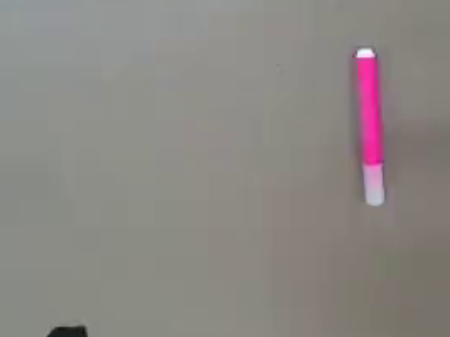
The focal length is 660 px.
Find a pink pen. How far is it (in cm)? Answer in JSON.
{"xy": [368, 127], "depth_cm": 54.7}
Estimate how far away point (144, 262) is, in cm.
58.5
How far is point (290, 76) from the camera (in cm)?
54.7
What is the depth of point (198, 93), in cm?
55.1
